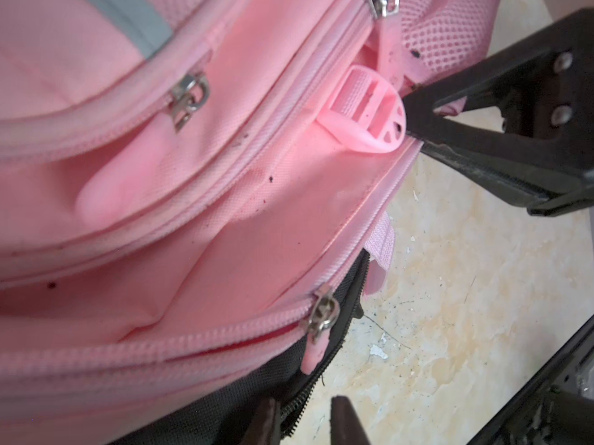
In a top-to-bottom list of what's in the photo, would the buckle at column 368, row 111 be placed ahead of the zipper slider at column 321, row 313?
yes
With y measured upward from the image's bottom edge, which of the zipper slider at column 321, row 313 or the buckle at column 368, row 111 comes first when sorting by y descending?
the buckle
